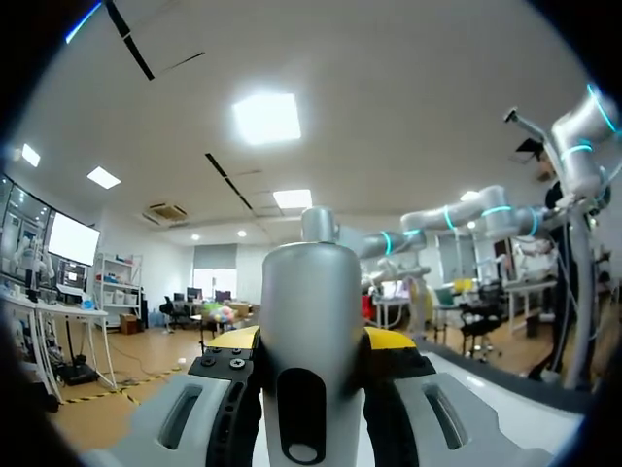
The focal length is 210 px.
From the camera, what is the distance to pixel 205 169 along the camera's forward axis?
2443 millimetres

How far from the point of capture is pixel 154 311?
3846 millimetres

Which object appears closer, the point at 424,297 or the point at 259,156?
the point at 424,297

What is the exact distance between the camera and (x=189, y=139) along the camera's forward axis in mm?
1829

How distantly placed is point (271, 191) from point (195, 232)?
2.65 meters

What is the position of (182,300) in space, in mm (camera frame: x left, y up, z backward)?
(3944, -1759, -4974)

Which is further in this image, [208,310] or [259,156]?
[259,156]

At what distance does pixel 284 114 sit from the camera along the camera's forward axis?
167.5 cm

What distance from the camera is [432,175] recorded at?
2837 mm

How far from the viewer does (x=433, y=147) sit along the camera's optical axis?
86.32 inches

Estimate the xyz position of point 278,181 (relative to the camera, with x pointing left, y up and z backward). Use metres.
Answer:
(0.564, 0.889, -2.982)

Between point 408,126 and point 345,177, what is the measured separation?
4.212 ft

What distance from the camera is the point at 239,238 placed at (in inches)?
210.76

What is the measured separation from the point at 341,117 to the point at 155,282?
562.9 cm

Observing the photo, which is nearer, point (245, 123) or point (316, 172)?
point (245, 123)

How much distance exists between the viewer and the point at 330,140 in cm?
219.4

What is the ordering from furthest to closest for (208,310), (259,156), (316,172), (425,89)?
(316,172)
(259,156)
(208,310)
(425,89)

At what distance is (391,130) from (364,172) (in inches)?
35.87

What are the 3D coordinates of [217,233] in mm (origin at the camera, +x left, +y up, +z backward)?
(2491, 165, -4787)

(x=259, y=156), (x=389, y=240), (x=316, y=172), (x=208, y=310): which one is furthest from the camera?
(x=316, y=172)

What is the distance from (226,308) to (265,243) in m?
3.75

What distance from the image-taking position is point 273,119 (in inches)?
67.51

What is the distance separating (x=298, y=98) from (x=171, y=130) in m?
1.43
